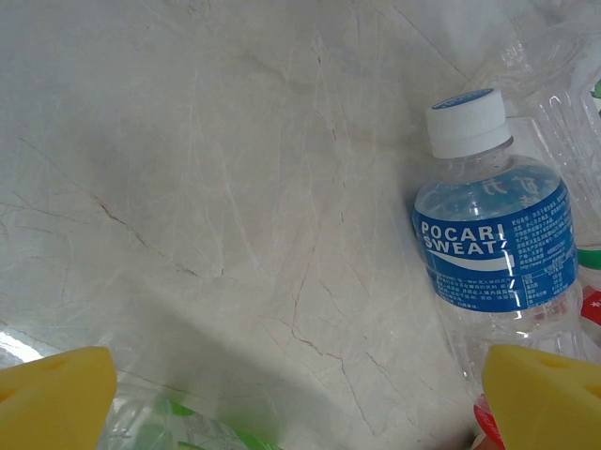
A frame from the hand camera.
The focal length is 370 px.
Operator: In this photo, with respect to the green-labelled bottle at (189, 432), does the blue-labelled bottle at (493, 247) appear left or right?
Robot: Right
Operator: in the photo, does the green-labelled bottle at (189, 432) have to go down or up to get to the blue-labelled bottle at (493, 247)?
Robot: Up
